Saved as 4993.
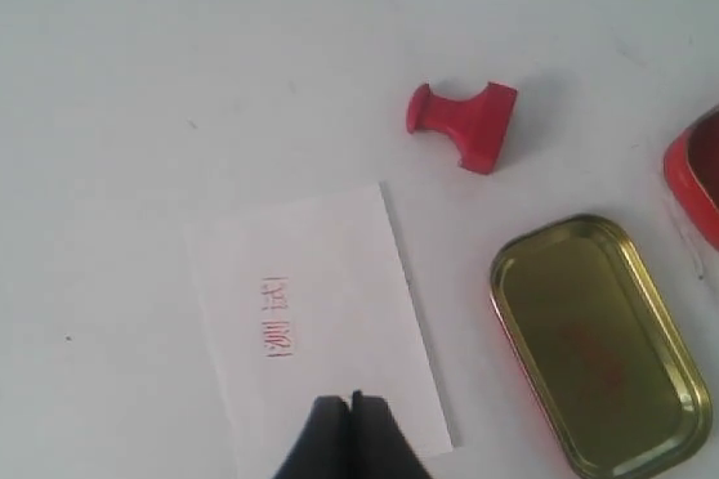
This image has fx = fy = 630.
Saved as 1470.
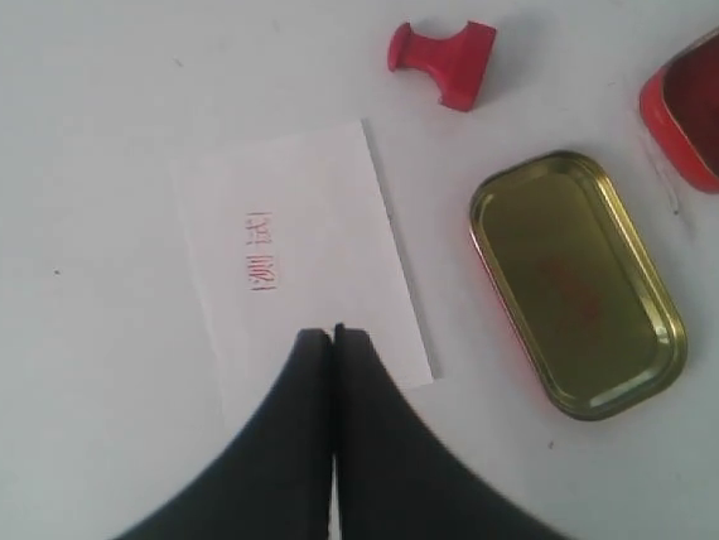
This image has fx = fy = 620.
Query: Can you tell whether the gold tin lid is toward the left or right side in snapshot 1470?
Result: right
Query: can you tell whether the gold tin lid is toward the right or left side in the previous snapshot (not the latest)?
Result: right
